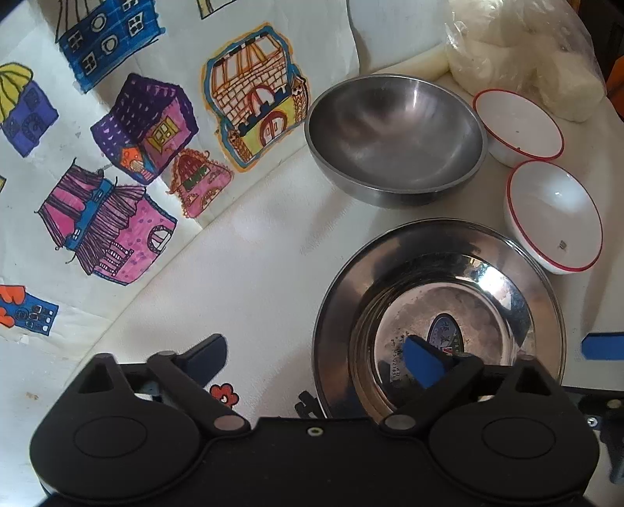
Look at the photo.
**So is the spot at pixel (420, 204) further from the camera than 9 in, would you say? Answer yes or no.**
no

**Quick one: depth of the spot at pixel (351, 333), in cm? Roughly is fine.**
17 cm

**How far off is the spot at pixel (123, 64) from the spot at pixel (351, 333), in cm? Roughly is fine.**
20 cm

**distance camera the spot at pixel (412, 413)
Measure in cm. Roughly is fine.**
6 cm

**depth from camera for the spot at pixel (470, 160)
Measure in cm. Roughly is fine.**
16 cm

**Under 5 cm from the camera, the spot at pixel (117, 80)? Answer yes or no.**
no

